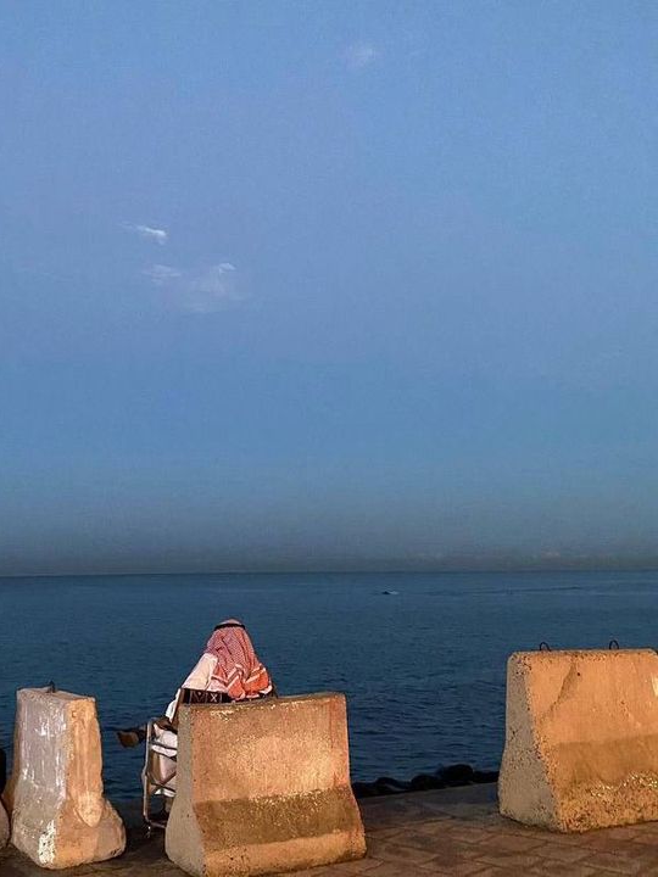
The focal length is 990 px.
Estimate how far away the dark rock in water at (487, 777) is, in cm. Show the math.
Edges: (472, 776), (498, 776)
Physical size ≈ 33.7 cm
Apparent size = 498 - 472 = 26 px
Depth = focal length * physical size / apparent size = 990 * 33.7 / 26 = 1283.2 cm
